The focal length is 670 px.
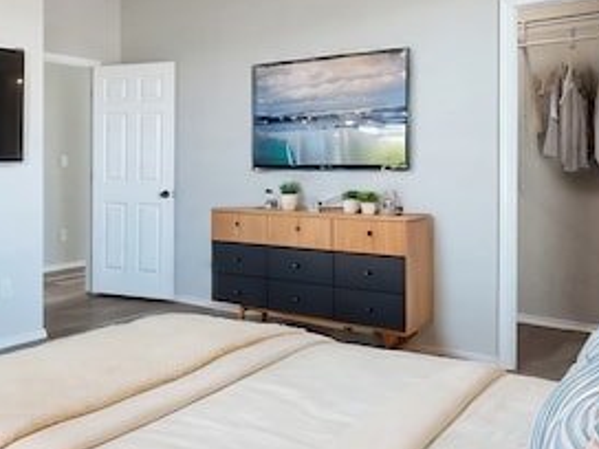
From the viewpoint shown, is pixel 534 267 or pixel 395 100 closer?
pixel 395 100

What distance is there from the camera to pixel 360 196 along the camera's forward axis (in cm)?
461

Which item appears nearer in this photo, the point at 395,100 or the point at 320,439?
the point at 320,439

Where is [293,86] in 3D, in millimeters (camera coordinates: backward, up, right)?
(-4949, 988, -80)

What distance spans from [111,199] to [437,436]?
4647mm

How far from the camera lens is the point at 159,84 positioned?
556 centimetres

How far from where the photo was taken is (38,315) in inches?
166

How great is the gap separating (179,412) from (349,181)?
3292 mm

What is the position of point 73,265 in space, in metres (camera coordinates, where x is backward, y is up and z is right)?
(-7.31, -0.47, -2.60)

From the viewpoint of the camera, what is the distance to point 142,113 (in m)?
5.60

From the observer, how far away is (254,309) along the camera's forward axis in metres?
4.83

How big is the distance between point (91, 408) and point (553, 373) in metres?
3.29

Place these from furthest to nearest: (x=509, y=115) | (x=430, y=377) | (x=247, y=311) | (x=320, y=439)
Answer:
(x=247, y=311) > (x=509, y=115) > (x=430, y=377) > (x=320, y=439)

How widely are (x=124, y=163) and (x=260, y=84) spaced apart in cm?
147

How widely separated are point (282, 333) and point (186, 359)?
0.53 metres

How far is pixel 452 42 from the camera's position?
14.5 feet

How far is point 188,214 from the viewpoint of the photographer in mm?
5550

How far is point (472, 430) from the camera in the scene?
1709 millimetres

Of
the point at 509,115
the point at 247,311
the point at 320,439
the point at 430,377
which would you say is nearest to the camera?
the point at 320,439

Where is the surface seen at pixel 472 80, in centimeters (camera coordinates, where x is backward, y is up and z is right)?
(-438, 86, 97)

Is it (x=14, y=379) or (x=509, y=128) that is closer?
(x=14, y=379)

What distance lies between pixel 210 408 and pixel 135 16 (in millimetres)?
4858

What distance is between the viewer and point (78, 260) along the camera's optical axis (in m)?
7.40
